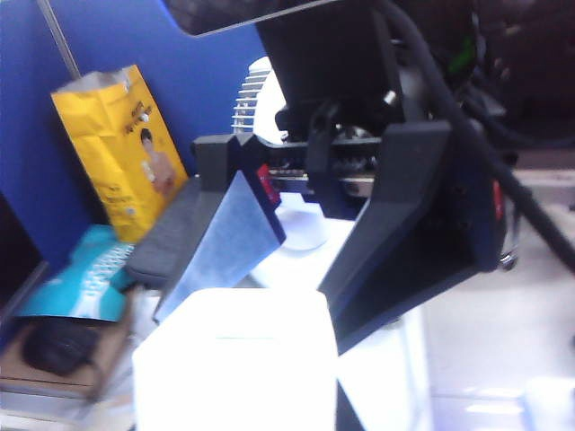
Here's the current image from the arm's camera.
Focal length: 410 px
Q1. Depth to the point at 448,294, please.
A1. 1.531 meters

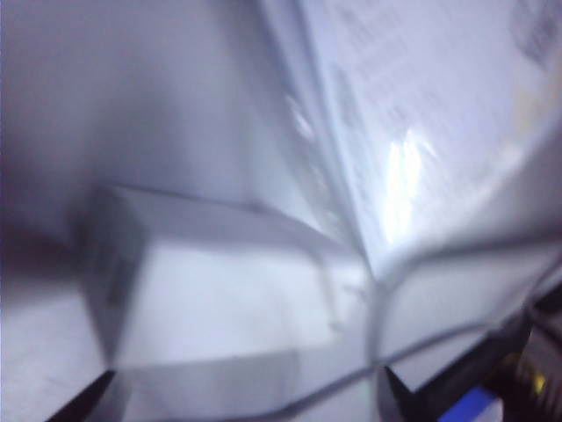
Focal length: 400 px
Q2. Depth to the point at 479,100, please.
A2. 0.173 meters

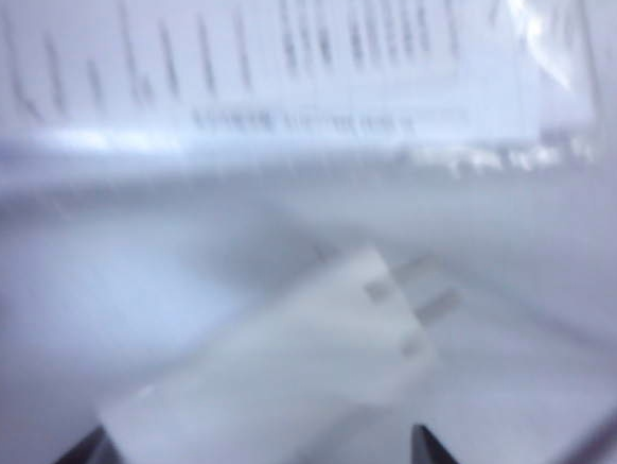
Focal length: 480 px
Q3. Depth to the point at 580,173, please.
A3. 0.152 meters

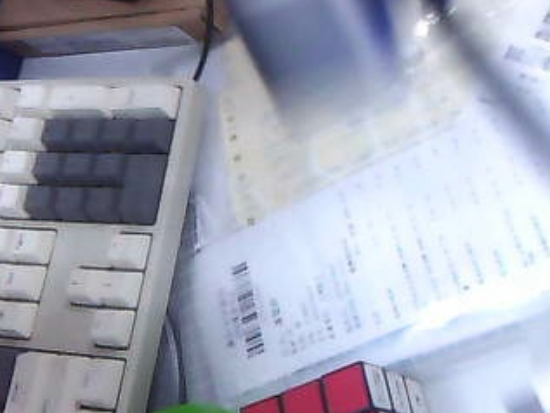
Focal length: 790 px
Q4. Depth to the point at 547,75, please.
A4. 0.342 meters

